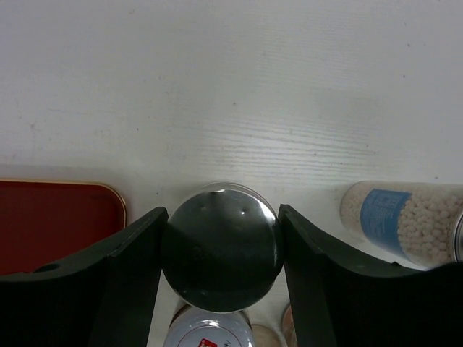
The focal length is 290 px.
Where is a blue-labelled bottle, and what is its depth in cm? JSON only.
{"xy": [405, 221], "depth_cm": 18.4}
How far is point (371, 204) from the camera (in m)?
0.23
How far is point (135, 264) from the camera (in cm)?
10.0
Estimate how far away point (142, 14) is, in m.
0.27
